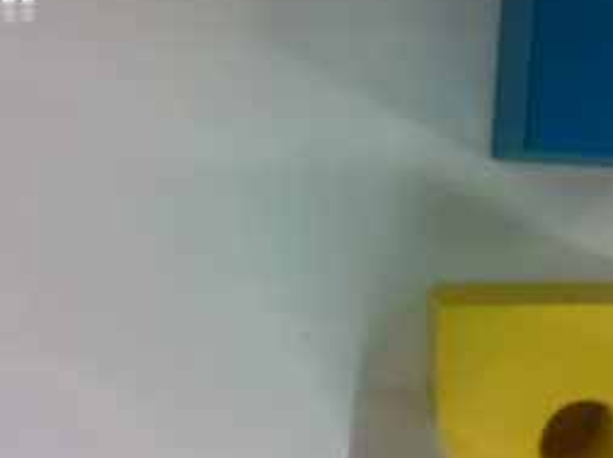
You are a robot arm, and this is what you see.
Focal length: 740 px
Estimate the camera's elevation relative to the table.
roughly 6.0in
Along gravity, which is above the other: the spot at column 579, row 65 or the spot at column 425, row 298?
the spot at column 579, row 65
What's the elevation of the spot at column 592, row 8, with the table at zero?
roughly 1.0in
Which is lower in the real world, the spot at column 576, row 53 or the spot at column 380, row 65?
the spot at column 380, row 65
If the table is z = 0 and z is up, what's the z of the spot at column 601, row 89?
roughly 1.0in
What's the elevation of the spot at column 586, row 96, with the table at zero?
roughly 1.0in
